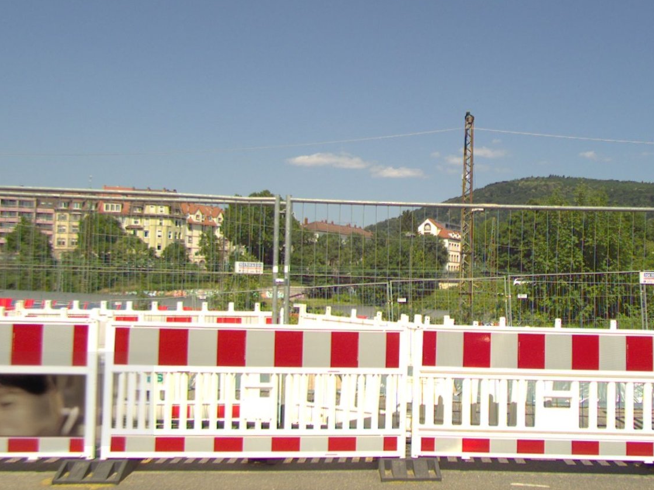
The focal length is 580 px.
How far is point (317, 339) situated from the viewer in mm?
22844

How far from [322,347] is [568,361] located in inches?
375

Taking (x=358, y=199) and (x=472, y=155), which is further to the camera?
(x=472, y=155)

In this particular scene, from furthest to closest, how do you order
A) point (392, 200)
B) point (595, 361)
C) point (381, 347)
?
point (381, 347) → point (595, 361) → point (392, 200)

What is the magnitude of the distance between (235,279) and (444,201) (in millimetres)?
21490

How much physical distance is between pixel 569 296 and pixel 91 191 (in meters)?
69.1

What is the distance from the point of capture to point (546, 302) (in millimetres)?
20483

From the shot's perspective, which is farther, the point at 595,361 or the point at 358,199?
the point at 595,361

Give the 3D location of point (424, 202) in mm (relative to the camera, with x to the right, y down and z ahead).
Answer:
(801, -334, 4679)

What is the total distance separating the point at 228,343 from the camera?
24381mm

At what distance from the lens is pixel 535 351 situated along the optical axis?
14.5 metres

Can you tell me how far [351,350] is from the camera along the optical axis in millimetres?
17982

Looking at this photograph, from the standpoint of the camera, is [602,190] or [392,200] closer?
[392,200]

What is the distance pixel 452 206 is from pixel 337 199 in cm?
94

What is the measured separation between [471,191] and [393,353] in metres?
17.1

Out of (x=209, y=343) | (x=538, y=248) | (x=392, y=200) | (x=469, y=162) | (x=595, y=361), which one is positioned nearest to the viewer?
(x=392, y=200)

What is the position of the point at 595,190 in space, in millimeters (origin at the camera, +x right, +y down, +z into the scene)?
(10092, -1992, 20941)

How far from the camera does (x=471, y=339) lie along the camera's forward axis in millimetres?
19311

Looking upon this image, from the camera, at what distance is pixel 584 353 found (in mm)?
13626

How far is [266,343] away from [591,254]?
42.0 ft

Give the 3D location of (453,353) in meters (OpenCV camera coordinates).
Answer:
(3.33, 2.75, 14.97)

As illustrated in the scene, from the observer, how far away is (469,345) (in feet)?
58.1

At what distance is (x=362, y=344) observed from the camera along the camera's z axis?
20731mm
